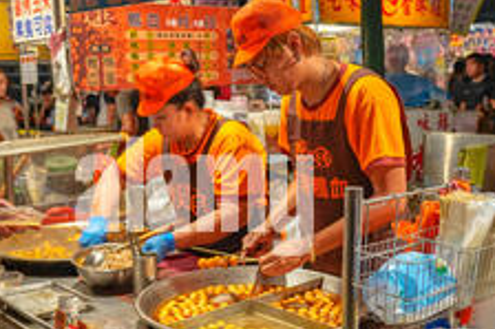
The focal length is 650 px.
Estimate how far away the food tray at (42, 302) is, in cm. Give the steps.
Edges: (4, 294), (91, 308)
Actual span ≈ 33.4 cm
Span in the image = √((91 - 4)² + (308 - 294)²) = 88 px
Depth = focal length · actual span / span in the image = 650 · 33.4 / 88 = 246.7 cm
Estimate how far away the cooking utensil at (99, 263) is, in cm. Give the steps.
Edges: (72, 262), (133, 262)
Actual span ≈ 23.5 cm
Span in the image = 133 - 72 = 61 px
Depth = focal length · actual span / span in the image = 650 · 23.5 / 61 = 250.4 cm
